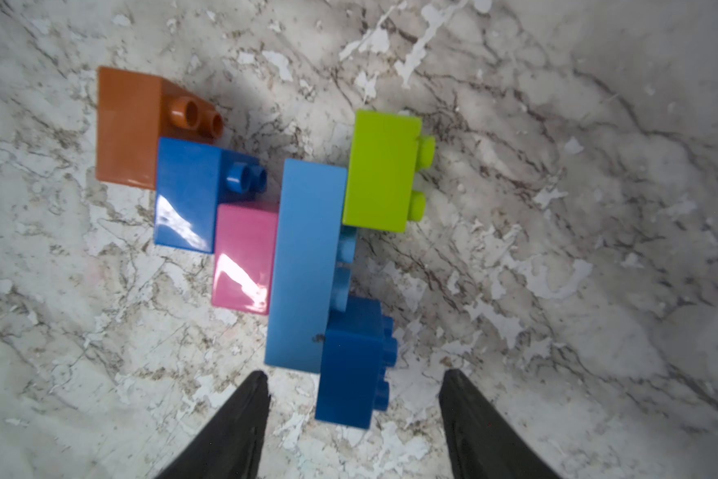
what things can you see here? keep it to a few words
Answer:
toy bricks and two gripper fingers
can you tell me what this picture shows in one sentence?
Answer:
a cluster of colourful toy bricks sits on a marbled grey and white surface, with two dark gripper fingers at the bottom edge.
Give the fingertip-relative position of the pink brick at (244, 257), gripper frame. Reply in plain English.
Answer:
3.4 centimeters to the left, 4.2 centimeters up and 1.3 centimeters forward, gripper frame.
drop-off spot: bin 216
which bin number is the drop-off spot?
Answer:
bin 216
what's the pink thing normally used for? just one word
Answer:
building
